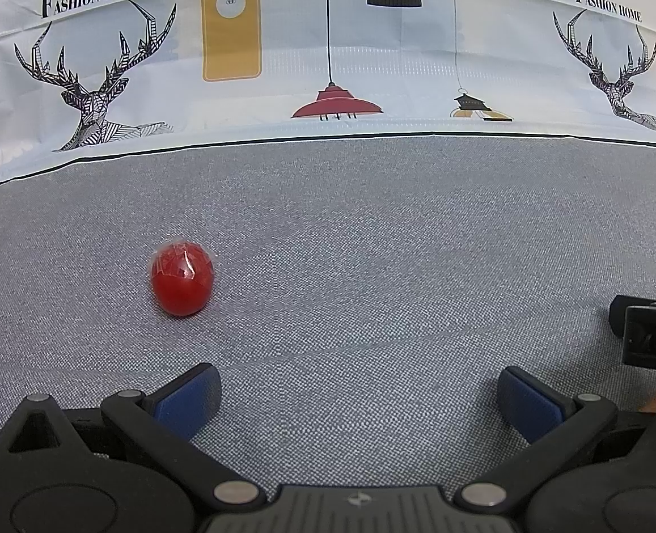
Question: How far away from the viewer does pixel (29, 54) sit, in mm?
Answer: 331 millimetres

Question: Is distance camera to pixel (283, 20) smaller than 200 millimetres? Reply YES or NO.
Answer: NO

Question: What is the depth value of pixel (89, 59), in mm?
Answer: 356 millimetres

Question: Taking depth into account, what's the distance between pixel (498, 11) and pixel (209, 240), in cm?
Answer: 39.6 centimetres

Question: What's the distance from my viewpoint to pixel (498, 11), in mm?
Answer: 378 millimetres

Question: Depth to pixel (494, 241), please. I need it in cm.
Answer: 21.5 centimetres

